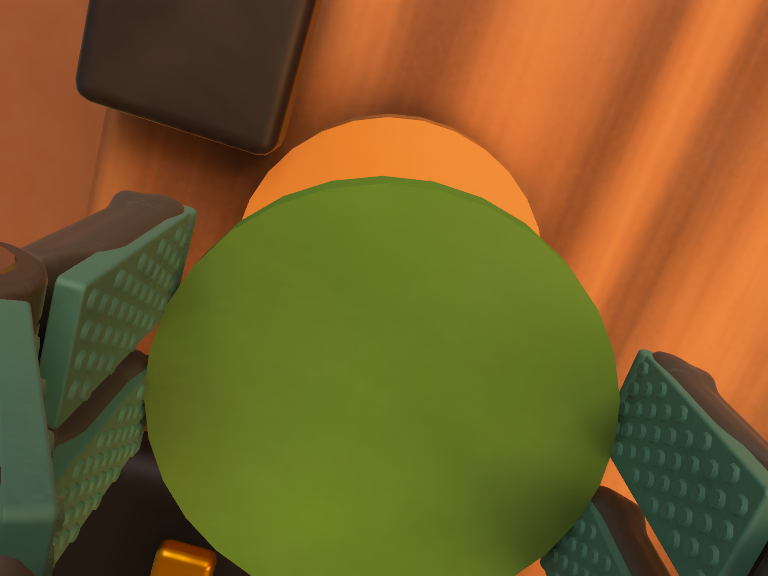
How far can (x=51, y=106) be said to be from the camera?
0.990 meters

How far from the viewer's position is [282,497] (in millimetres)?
136

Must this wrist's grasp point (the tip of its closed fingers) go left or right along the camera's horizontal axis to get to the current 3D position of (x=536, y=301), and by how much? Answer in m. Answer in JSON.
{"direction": "right", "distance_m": 0.027}

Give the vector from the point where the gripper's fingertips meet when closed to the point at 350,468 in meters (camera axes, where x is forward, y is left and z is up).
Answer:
(0.007, 0.006, -0.009)

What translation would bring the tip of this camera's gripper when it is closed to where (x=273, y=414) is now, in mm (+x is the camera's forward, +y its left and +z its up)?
(3, 20, 2)

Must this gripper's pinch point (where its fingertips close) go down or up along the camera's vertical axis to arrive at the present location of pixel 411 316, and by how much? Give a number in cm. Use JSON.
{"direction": "up", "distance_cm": 2.0}

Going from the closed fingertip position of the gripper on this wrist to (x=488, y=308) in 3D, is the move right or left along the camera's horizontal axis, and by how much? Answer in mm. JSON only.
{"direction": "right", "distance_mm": 18}

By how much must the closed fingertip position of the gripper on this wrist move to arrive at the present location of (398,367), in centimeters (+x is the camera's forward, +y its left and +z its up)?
(0.0, -0.3, 1.0)

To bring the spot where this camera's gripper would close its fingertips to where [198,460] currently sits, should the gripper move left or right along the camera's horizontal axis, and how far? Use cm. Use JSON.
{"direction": "left", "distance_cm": 3.4}

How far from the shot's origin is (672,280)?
22.1cm

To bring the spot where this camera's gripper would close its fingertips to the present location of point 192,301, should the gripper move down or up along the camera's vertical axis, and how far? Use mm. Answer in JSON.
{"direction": "up", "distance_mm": 22}

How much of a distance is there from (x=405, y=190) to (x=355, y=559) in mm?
73

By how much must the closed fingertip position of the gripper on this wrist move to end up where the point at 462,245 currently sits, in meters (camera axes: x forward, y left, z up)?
(-0.007, -0.014, 0.032)

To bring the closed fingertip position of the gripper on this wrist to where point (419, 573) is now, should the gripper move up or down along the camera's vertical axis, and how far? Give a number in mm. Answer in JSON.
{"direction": "down", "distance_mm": 31}

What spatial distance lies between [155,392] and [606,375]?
8.1cm

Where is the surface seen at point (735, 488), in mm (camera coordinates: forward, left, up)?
(96, -47, -27)

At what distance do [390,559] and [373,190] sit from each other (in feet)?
0.237

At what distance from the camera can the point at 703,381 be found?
4.84 inches

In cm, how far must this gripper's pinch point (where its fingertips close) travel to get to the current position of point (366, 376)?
0.9

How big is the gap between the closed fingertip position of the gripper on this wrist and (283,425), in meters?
0.018
